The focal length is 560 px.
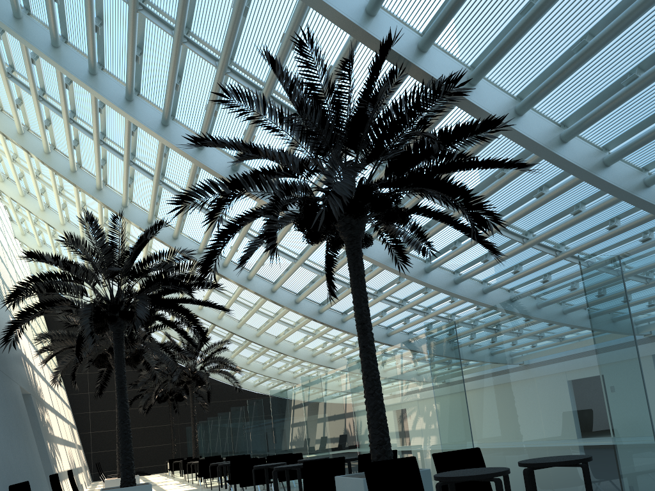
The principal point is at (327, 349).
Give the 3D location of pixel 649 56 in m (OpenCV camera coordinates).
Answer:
(4.63, -4.21, 8.01)

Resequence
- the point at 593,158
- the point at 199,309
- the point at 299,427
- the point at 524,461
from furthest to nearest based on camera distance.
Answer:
the point at 199,309 → the point at 299,427 → the point at 593,158 → the point at 524,461

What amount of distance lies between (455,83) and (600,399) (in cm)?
406

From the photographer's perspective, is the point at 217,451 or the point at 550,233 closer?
the point at 550,233

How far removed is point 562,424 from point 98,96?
12546mm

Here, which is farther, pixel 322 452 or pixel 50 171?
pixel 50 171

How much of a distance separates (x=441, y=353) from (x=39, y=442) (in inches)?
466

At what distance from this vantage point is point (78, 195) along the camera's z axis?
2010 cm

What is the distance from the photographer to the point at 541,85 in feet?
28.3

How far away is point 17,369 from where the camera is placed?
13740 millimetres

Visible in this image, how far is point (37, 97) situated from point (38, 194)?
24.8ft

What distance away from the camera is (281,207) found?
717 cm

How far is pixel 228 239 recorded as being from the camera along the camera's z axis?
8.34m

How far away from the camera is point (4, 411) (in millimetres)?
10082

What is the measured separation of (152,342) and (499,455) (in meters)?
12.2

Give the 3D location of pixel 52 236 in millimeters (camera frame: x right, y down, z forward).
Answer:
(-13080, -5352, 26551)

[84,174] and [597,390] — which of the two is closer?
[597,390]

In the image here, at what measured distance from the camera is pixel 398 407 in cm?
974

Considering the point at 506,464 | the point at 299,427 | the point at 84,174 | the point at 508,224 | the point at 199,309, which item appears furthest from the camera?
the point at 199,309

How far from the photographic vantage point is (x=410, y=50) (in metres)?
8.65

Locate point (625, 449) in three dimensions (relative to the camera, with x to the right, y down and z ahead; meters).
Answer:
(2.67, 0.90, 5.00)

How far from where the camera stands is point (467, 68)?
29.5 feet

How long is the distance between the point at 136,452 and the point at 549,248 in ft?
95.9
